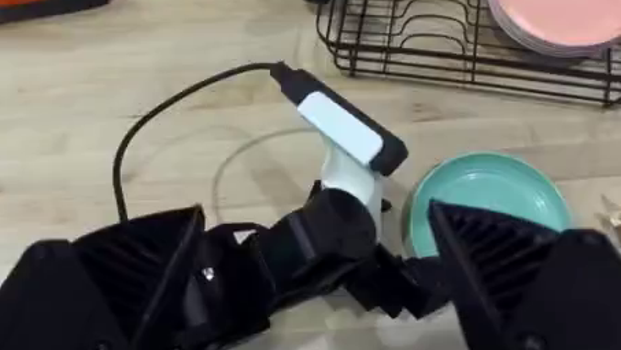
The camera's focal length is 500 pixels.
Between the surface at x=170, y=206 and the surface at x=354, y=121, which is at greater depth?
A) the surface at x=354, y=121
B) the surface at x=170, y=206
B
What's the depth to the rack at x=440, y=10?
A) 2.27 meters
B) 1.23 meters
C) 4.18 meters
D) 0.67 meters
D
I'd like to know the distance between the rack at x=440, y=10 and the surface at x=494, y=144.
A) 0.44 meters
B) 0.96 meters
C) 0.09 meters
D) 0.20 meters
D
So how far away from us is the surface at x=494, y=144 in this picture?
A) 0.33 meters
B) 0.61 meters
B
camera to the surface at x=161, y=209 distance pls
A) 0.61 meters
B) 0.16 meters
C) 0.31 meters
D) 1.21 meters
A
